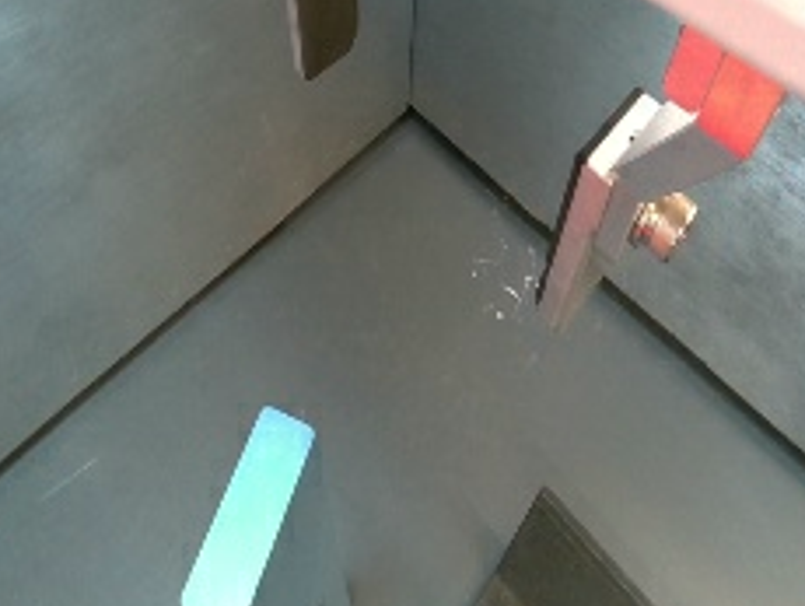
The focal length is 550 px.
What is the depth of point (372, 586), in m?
0.264
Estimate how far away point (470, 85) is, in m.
0.389
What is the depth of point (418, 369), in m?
0.320
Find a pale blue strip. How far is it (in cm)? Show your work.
Position in the image: (250, 520)
Opposite edges: (218, 508), (276, 531)
Size in pixels = √((276 - 218)² + (531 - 508)²) = 62 px
Actual size ≈ 1.5 cm
Depth = focal length · actual size / size in pixels = 550 · 1.5 / 62 = 13.3 cm
